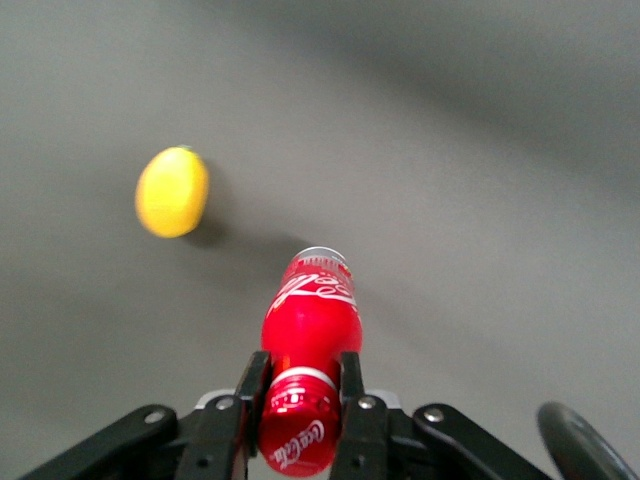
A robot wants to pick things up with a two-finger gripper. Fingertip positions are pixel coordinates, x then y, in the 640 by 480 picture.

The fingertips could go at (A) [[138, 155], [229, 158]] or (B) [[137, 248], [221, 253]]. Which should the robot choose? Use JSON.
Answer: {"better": "A", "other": "misses"}

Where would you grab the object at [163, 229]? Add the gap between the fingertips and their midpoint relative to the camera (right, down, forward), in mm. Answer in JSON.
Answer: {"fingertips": [[134, 189], [226, 197]], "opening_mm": 89, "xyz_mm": [-136, -45, 364]}

